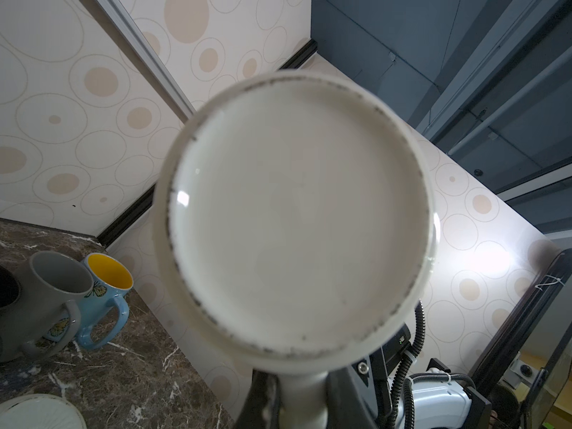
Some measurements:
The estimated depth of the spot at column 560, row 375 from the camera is 0.497 meters.
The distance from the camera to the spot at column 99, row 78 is 0.500 meters.
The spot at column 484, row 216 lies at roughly 0.701 meters from the camera.
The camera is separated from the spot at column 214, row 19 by 0.576 meters.
